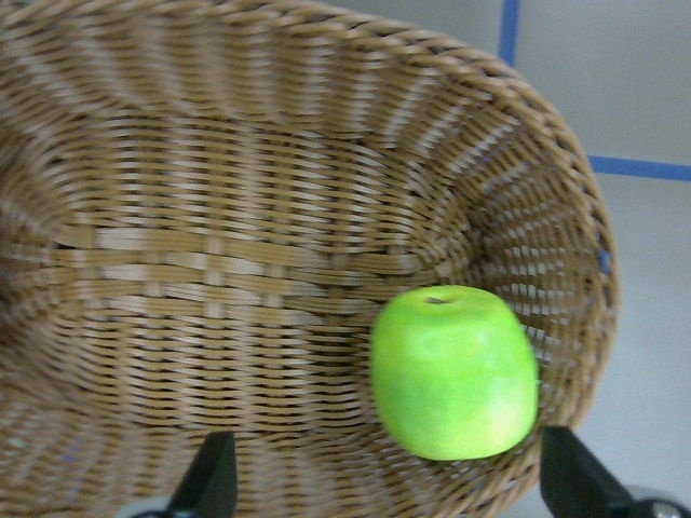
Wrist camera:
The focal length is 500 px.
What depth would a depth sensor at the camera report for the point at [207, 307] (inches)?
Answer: about 10.5 inches
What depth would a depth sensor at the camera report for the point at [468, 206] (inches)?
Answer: about 11.3 inches
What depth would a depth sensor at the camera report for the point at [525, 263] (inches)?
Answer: about 10.8 inches
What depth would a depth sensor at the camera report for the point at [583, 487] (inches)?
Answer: about 4.7 inches
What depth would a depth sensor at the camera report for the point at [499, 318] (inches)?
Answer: about 9.1 inches
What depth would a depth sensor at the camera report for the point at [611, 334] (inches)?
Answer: about 9.7 inches
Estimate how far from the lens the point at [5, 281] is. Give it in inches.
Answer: about 9.9 inches
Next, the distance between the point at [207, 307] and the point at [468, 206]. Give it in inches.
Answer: about 6.1 inches
